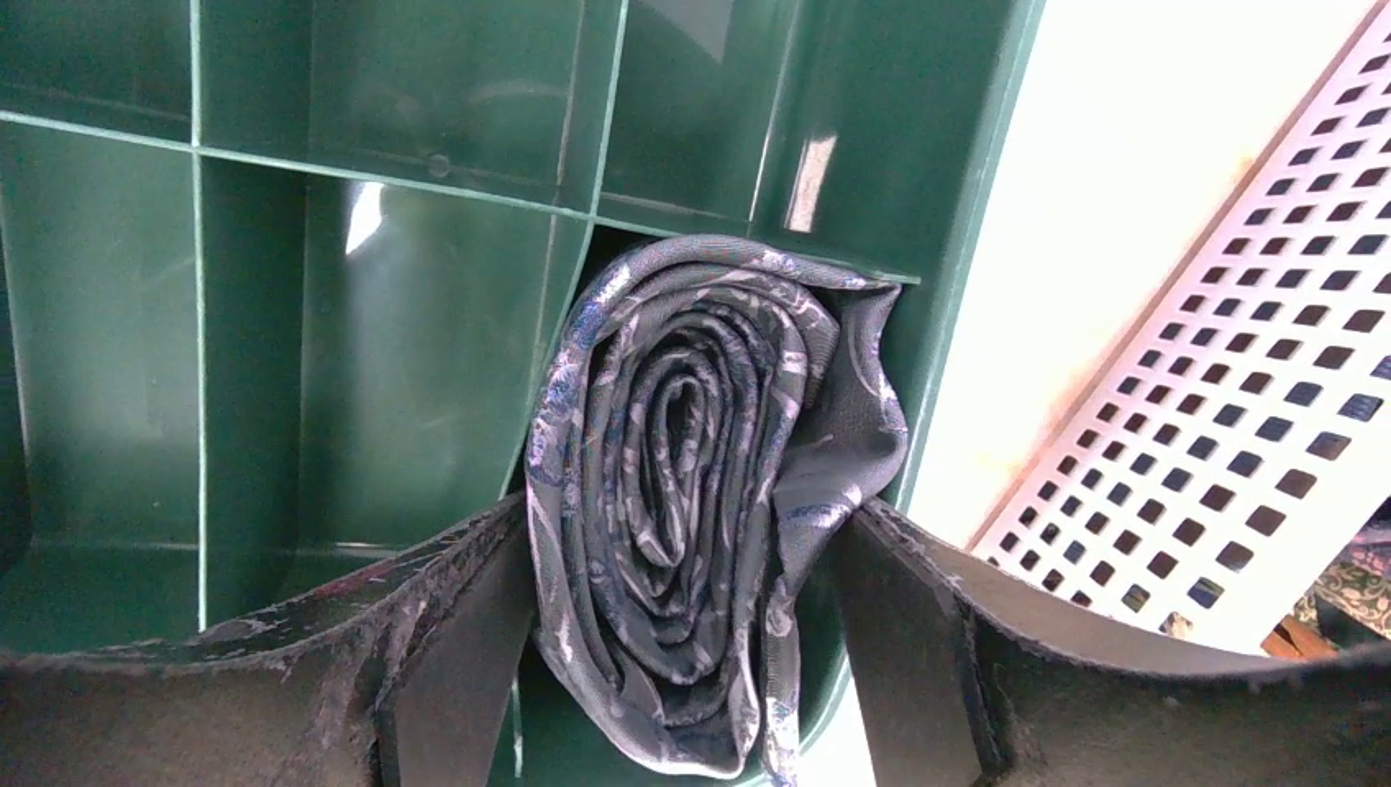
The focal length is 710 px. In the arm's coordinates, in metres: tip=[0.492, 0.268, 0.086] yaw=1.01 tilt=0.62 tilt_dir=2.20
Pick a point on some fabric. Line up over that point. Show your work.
Fabric: pixel (717, 438)
Where the gripper would land: (677, 495)
Gap right in the picture ≈ 0.003 m
Gap up in the picture ≈ 0.017 m
Picture right, in the arm's axes = (cos(yaw), sin(yaw)) = (cos(1.01), sin(1.01)) = (0.532, 0.847)
Picture up, in the arm's axes = (-sin(yaw), cos(yaw)) = (-0.847, 0.532)
Move = gap right × picture right + gap up × picture up = 0.003 × (0.532, 0.847) + 0.017 × (-0.847, 0.532) = (-0.013, 0.012) m
New position = tip + move = (0.492, 0.268) + (-0.013, 0.012) = (0.479, 0.280) m
Length of the move = √((-0.013)² + 0.012²) = 0.018 m
Lined up before moving (within 0.02 m)? 0.018 < 0.02, so yes
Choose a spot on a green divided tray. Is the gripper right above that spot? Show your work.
Green divided tray: pixel (519, 123)
Where the gripper would land: (677, 495)
Gap right in the picture ≈ -0.026 m
Gap up in the picture ≈ 0.076 m
Picture right, in the arm's axes = (cos(yaw), sin(yaw)) = (cos(1.01), sin(1.01)) = (0.532, 0.847)
Picture up, in the arm's axes = (-sin(yaw), cos(yaw)) = (-0.847, 0.532)
Move = gap right × picture right + gap up × picture up = -0.026 × (0.532, 0.847) + 0.076 × (-0.847, 0.532) = (-0.078, 0.018) m
New position = tip + move = (0.492, 0.268) + (-0.078, 0.018) = (0.414, 0.286) m
Length of the move = √((-0.078)² + 0.018²) = 0.080 m
Lined up (within 0.02 m)? 0.080 ≥ 0.02, so no
